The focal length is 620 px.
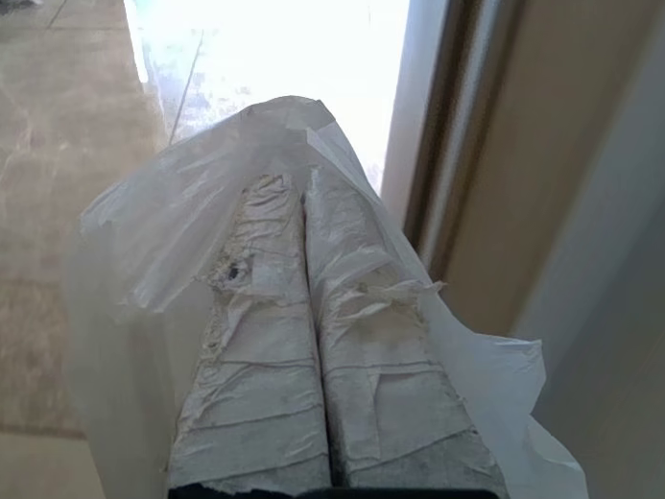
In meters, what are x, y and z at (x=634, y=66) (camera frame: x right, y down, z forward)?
(0.179, -0.110, 0.396)

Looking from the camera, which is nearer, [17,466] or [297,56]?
[17,466]

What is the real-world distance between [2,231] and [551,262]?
912 millimetres

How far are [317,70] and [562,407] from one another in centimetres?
99.8

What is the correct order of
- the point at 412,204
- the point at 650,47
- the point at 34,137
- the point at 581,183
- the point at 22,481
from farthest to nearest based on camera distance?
the point at 34,137
the point at 22,481
the point at 412,204
the point at 581,183
the point at 650,47

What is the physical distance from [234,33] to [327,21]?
0.240 m

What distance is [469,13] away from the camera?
431mm

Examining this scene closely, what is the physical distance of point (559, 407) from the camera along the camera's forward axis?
2.091 ft

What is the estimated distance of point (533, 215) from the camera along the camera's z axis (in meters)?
0.479

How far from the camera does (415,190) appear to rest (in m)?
0.560

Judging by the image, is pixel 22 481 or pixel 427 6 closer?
pixel 427 6

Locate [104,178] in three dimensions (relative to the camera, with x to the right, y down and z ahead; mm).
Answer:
(-448, -139, 1160)

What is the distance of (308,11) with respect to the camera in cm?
160.6

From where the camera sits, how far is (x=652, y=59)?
0.396 m

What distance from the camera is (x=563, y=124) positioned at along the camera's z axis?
0.420m

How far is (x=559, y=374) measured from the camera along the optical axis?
24.95 inches

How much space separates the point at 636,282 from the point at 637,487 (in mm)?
154

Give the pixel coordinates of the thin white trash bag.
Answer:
(138,267)
